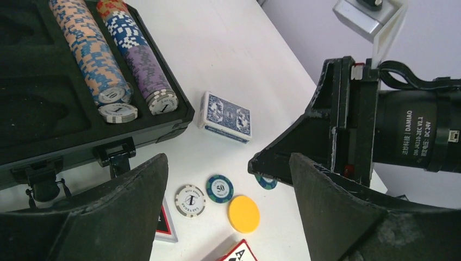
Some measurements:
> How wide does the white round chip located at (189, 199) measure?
Something like 3.9 centimetres.
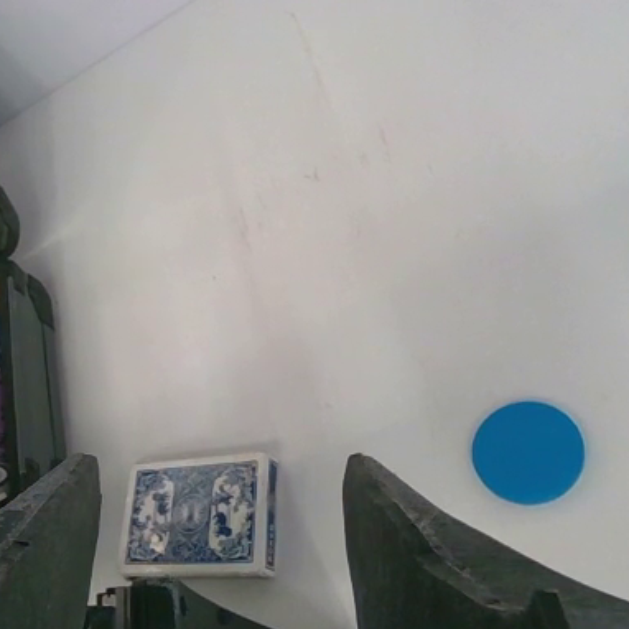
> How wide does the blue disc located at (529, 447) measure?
Something like 4.9 centimetres.
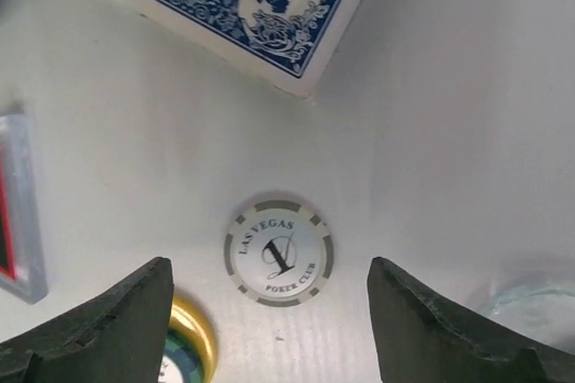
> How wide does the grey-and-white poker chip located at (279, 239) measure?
Something like 4.0 centimetres.
